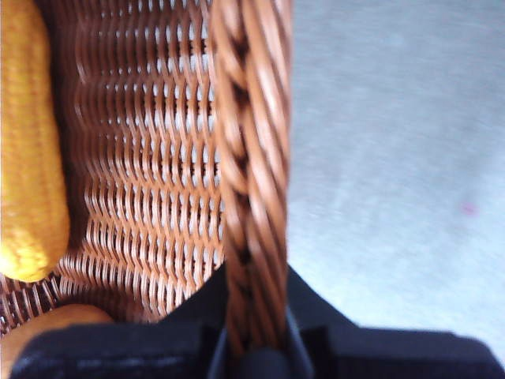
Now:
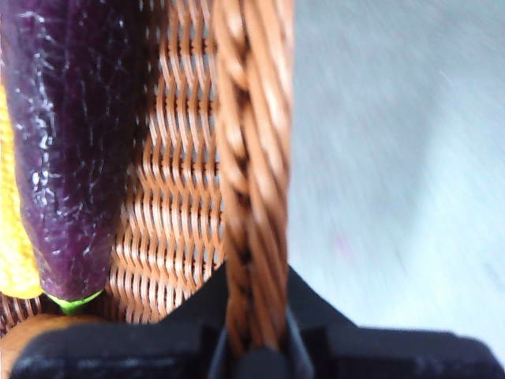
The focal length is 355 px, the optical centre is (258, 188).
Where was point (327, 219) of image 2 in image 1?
[460, 182]
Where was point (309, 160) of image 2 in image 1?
[455, 130]
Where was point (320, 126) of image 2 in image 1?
[471, 102]
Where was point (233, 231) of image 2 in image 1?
moved
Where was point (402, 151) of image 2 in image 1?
out of view
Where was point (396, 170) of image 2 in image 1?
out of view
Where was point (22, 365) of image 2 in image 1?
on the gripper
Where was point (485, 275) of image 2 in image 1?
out of view
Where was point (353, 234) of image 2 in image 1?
[481, 198]
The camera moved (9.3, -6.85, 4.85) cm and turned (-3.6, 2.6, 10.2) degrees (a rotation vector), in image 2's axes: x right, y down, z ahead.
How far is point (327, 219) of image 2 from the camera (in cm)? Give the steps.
Match in image 1: (460, 182)
Lens distortion: small
With the camera's turn undone = (460, 182) rotated by (3.6, -2.6, -10.2) degrees = (434, 126)
Disparity in x = 434 - 327 = 107 px
Pixels from centre = 434 - 258 = 176 px
Depth = (focal length * move right - pixels from centre * move ahead) / disparity = (355 * 9.3 - 176 * 4.85) / 107 = (3301.5 - 853.6) / 107 = 2447.9 / 107 = 22.9 cm
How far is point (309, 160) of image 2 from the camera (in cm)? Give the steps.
Match in image 1: (455, 130)
Lens distortion: small
With the camera's turn undone = (455, 130) rotated by (3.6, -2.6, -10.2) degrees = (422, 76)
Disparity in x = 422 - 309 = 113 px
Pixels from centre = 422 - 258 = 164 px
Depth = (focal length * move right - pixels from centre * move ahead) / disparity = (355 * 9.3 - 164 * 4.85) / 113 = (3301.5 - 795.4) / 113 = 2506.1 / 113 = 22.2 cm
